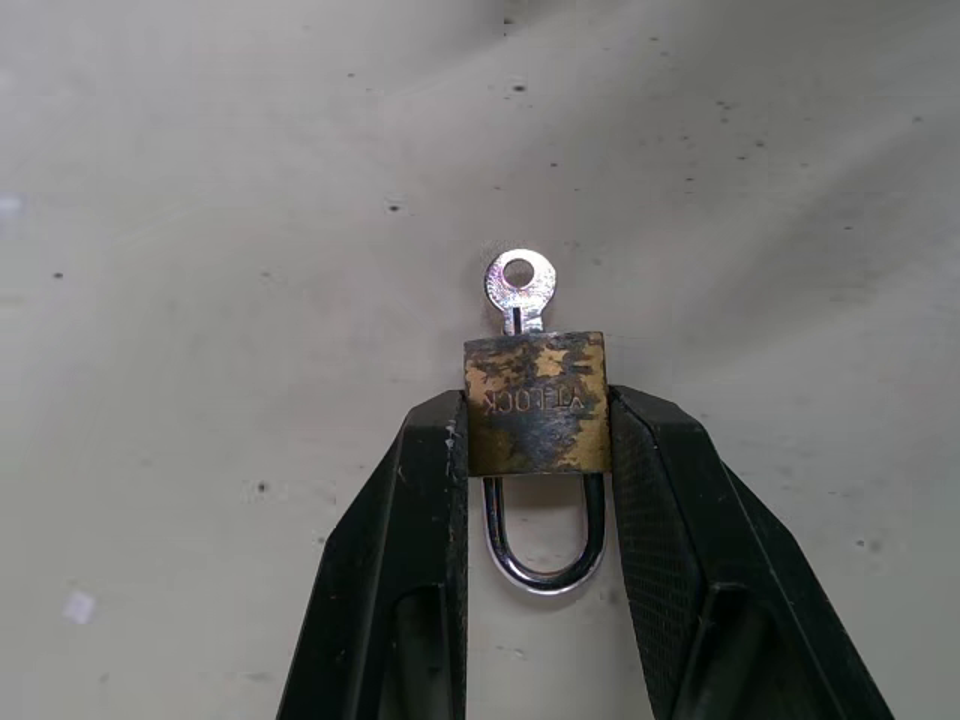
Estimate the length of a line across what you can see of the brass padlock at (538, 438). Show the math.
Actual span ~ 5.8 cm
Edges: (531, 250), (544, 593)
Apparent span = sqrt((544 - 531)**2 + (593 - 250)**2) = 343 px
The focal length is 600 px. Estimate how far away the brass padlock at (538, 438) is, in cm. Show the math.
Depth = focal length * actual span / apparent span = 600 * 5.8 / 343 = 10.1 cm
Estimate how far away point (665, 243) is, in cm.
10.5
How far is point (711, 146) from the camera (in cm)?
10.8
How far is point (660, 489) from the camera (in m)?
0.07
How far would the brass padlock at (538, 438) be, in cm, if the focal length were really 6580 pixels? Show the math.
Depth = focal length * actual span / apparent span = 6580 * 5.8 / 343 = 111.3 cm
